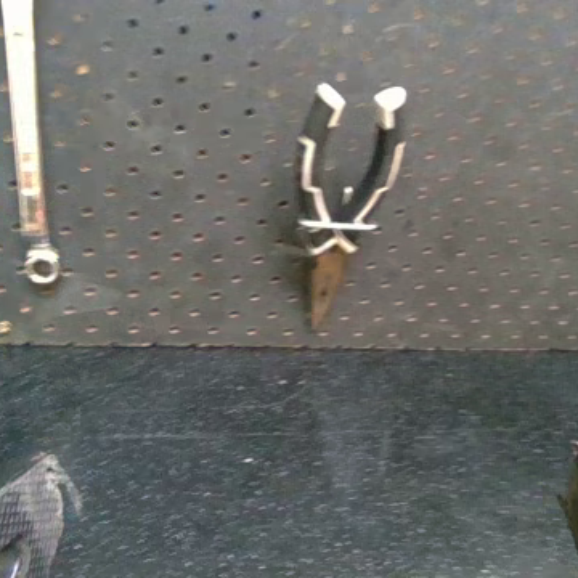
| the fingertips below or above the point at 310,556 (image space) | Above. |
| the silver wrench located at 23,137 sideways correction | Left: 162 millimetres. |
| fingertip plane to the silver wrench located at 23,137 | 205 millimetres. |
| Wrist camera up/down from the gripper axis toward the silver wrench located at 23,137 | Up. |
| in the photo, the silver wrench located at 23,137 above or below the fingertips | Above. |
